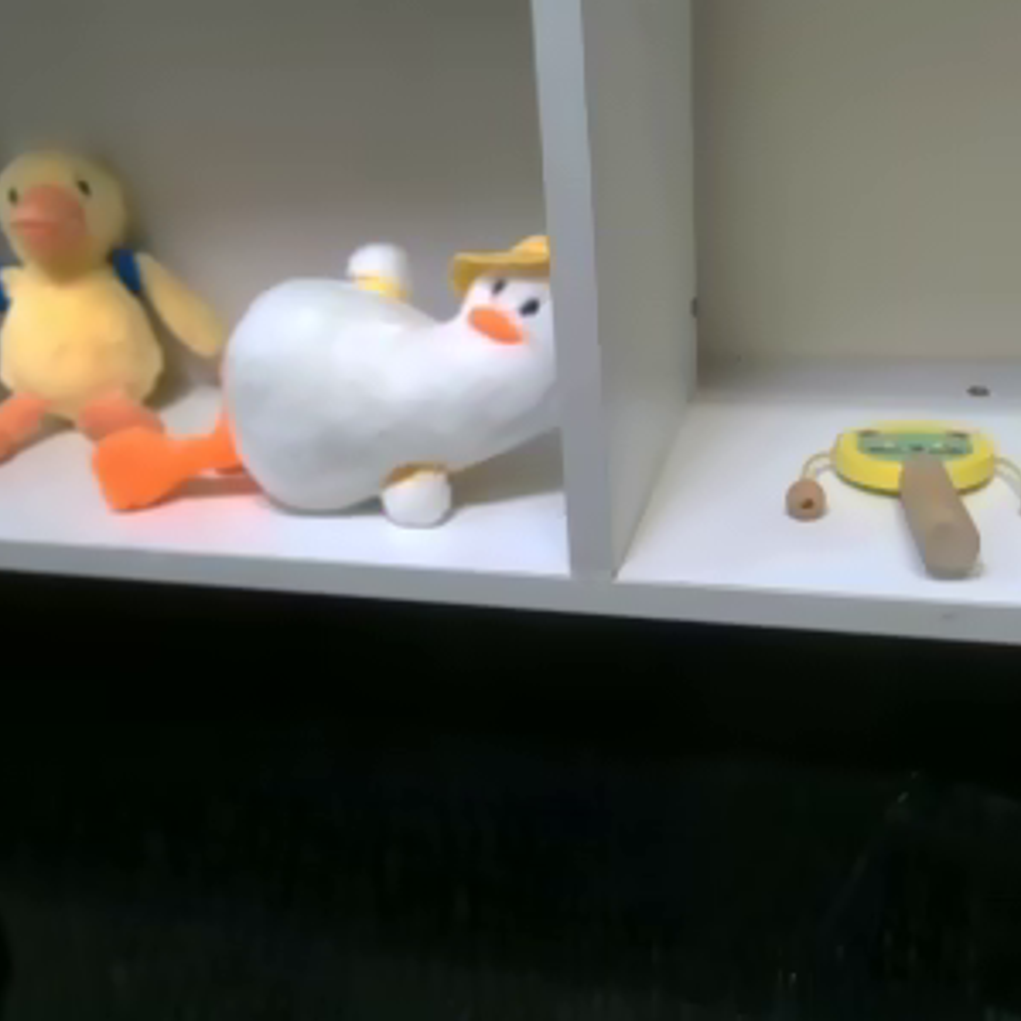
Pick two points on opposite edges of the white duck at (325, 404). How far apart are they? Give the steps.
Actual size ≈ 7.2 cm
Endpoints: (318, 280), (331, 505)
Size in the image = √((331 − 318)² + (505 − 280)²) = 225 px
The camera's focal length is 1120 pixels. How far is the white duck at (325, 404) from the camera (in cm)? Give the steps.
Distance from the camera = focal length × actual size ÷ size in the image = 1120 × 7.2 ÷ 225 = 35.8 cm
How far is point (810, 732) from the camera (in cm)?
38.7
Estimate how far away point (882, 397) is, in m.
0.431
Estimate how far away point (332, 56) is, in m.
0.435
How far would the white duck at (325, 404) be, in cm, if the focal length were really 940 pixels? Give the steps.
Distance from the camera = focal length × actual size ÷ size in the image = 940 × 7.2 ÷ 225 = 30.1 cm
